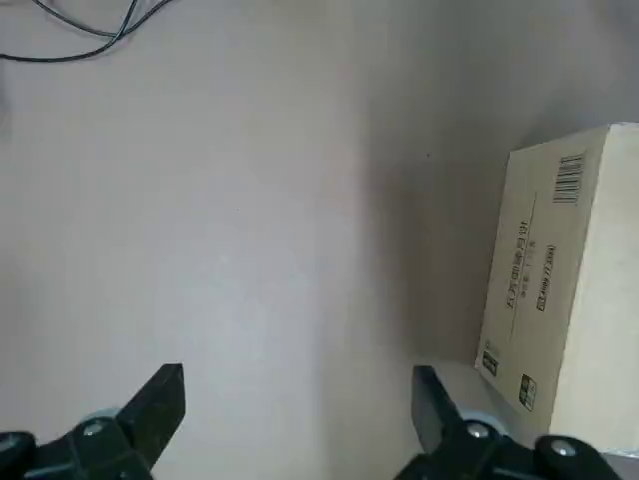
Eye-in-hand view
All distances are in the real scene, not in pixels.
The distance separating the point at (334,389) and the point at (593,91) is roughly 60.1 centimetres.
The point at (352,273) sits 60.2 centimetres from the camera.
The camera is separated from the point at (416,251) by 59.8 centimetres.
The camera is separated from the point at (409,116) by 57.8 centimetres.
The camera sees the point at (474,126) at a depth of 57.9 centimetres.
